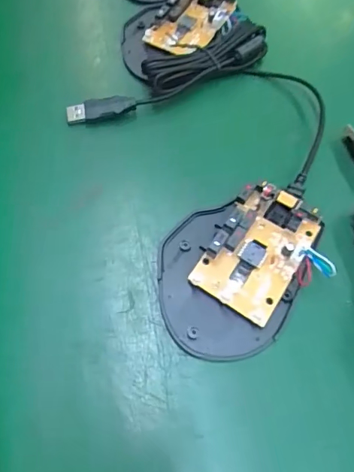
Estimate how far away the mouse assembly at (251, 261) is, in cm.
23.6
